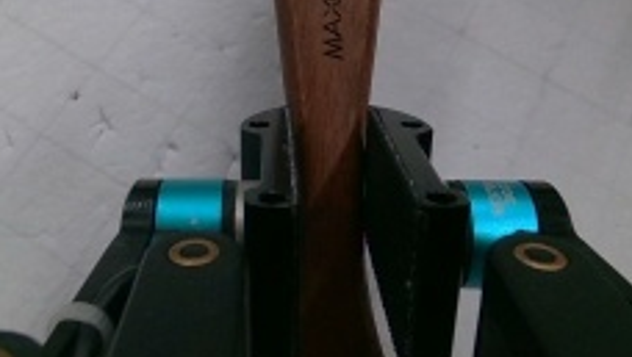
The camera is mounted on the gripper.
Looking at the spot at pixel <505, 303> and the spot at pixel <331, 319>, what sits nearer the lens is the spot at pixel <505, 303>.
The spot at pixel <505, 228> sits 79 mm from the camera.
The distance from the camera to the spot at pixel <23, 134> is 127 mm.
The spot at pixel <281, 98> sits 141 mm from the camera.
Seen from the camera, the spot at pixel <189, 139> lies at a depth of 134 mm.
